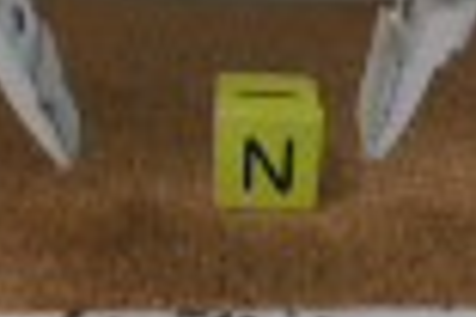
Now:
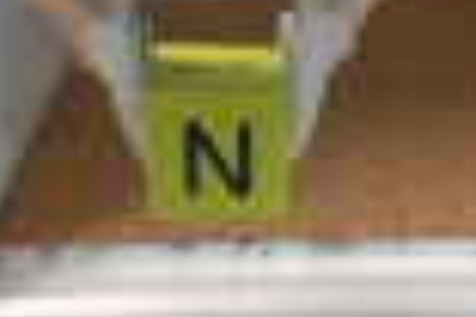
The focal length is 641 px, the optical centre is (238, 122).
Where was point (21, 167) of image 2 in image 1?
out of view
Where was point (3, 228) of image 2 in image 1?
out of view
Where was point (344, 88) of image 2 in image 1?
hidden
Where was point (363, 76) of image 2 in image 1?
hidden
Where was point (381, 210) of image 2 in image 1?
[301, 260]
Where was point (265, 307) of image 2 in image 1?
out of view
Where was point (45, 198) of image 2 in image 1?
out of view
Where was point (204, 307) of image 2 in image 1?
out of view
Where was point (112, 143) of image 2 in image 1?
out of view
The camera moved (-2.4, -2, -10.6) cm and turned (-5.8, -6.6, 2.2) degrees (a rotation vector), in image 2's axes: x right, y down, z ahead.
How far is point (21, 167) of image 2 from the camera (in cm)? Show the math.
Match in image 1: out of view, so can't triangulate
Estimated depth: about 34.3 cm
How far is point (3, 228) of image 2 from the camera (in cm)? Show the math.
Match in image 1: out of view, so can't triangulate
Estimated depth: about 30.6 cm
